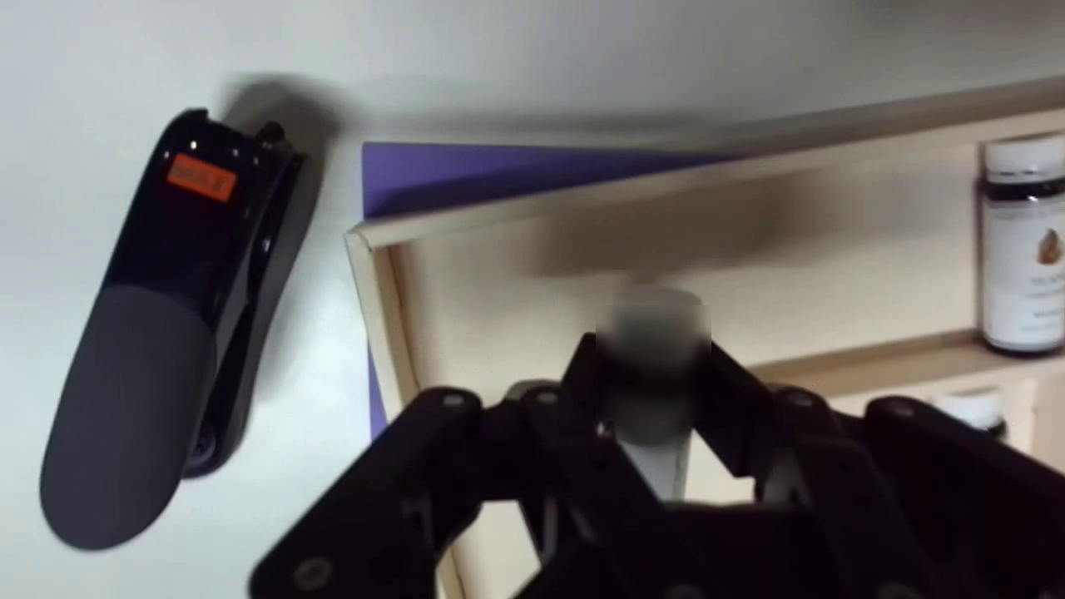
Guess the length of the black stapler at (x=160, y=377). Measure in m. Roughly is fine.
I make the black stapler at (x=160, y=377) about 0.12 m.

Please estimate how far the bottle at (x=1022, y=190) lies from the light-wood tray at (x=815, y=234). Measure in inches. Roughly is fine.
Roughly 3 in in a straight line.

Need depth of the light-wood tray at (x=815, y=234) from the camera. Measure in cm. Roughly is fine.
Estimated at 22 cm.

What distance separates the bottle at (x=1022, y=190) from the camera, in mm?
Estimated at 209 mm.

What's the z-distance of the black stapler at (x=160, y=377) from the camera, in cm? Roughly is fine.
The black stapler at (x=160, y=377) sits about 16 cm away.

